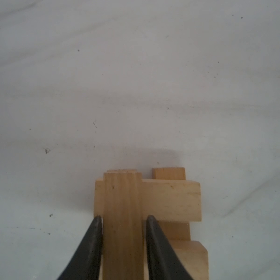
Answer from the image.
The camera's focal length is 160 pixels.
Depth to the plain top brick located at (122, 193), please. 0.098 m.
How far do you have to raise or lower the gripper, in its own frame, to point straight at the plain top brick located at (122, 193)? Up: 0.014 m.
